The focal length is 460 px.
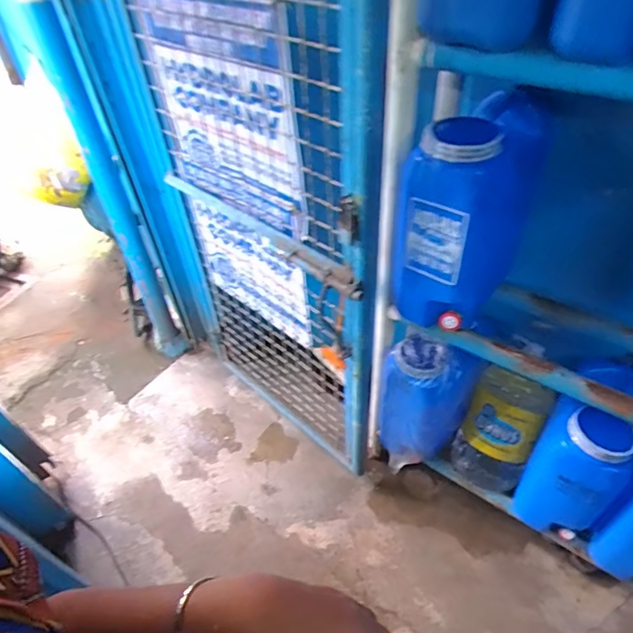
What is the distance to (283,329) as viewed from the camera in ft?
4.09

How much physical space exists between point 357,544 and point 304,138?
112.8cm

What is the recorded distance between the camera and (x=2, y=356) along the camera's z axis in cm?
191.8

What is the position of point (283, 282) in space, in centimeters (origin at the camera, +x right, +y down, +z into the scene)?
(-8.0, -8.1, 111.3)

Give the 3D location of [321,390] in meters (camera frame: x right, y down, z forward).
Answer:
(0.014, 0.211, 1.313)

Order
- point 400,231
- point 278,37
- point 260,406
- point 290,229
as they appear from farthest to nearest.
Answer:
1. point 260,406
2. point 290,229
3. point 400,231
4. point 278,37

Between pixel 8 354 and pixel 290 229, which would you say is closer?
pixel 290 229

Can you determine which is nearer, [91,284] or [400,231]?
[400,231]

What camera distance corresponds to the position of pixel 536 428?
1.15 metres

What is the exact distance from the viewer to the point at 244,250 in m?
1.17

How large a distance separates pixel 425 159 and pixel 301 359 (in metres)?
0.69

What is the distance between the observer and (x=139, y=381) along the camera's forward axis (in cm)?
173.9

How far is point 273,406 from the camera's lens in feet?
5.32

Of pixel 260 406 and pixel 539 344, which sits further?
pixel 260 406

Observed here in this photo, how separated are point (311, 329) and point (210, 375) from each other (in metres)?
0.74

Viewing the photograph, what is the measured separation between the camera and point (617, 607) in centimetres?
120.0

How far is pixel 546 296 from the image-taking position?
101.1 cm

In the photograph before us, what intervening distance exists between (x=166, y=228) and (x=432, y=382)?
0.91 m

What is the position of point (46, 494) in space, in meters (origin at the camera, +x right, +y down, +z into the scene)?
(-0.855, 0.563, 1.459)

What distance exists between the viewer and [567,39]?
545mm

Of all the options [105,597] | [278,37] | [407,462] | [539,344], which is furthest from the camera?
[407,462]

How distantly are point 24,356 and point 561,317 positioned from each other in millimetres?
1955

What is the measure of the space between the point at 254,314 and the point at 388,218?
0.56 m
